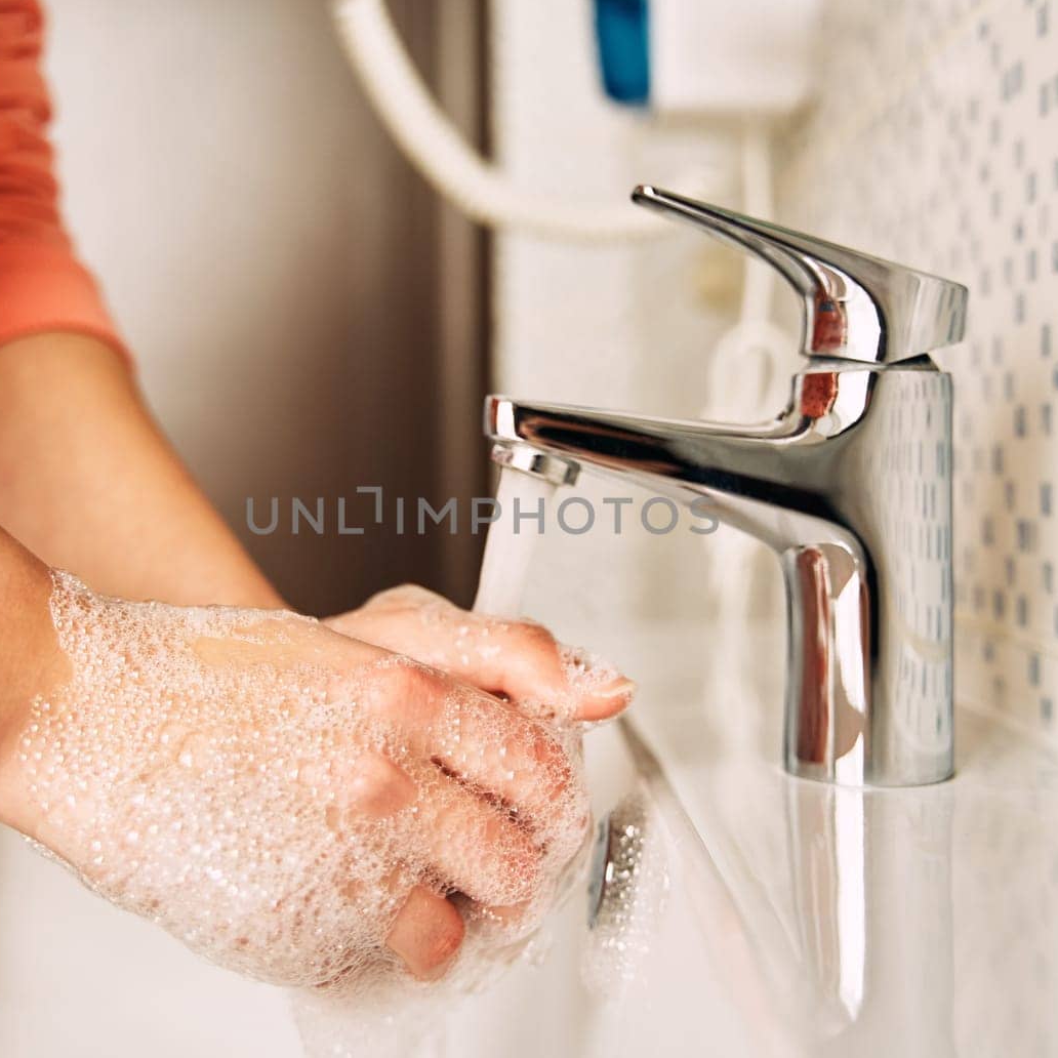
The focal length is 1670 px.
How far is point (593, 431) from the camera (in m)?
0.42
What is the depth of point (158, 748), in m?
0.34
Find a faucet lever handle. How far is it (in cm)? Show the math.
Location: (837, 286)
Edges: (634, 191), (954, 341)
Span in pixels = √((954 - 634)² + (341 - 191)²) = 353 px
True span ≈ 8.8 cm
Depth = focal length · true span / span in pixels = 1670 · 8.8 / 353 = 41.6 cm
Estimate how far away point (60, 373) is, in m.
0.52
